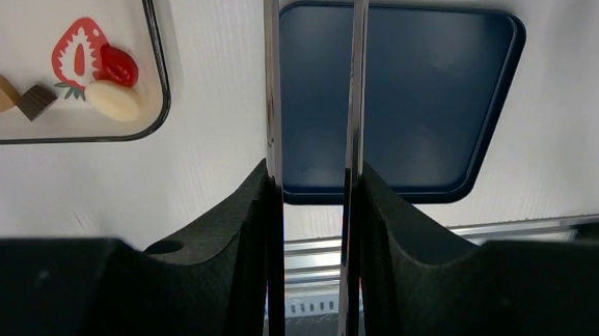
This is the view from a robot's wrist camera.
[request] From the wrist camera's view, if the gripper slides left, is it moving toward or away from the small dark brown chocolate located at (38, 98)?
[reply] toward
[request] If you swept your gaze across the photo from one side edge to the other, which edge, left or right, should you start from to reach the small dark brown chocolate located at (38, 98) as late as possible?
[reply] right
